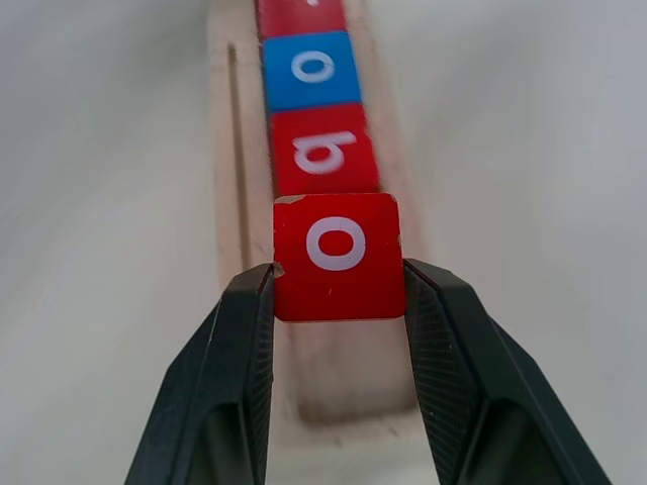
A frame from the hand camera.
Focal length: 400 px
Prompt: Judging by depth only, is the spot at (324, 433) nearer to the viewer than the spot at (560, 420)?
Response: no

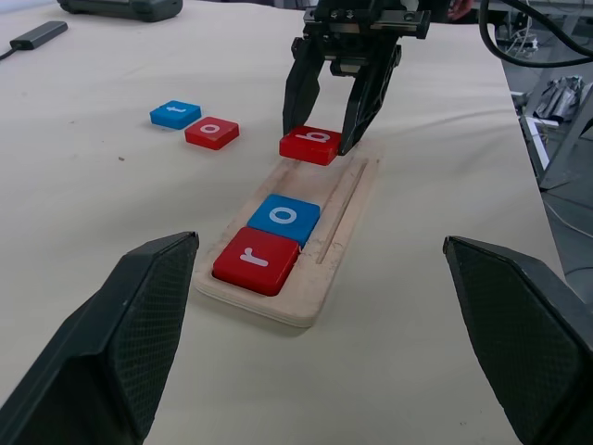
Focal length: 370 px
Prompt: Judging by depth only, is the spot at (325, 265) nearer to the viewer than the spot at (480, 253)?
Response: no

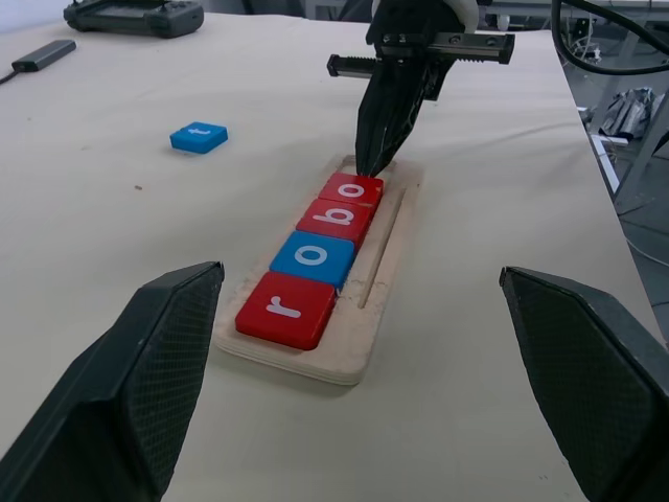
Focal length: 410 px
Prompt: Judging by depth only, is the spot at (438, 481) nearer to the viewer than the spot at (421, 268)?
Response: yes

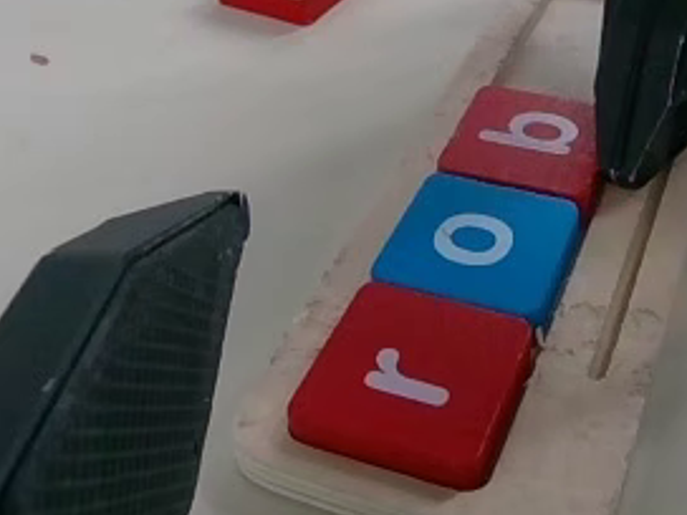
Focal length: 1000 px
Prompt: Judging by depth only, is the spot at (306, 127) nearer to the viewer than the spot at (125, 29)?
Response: yes

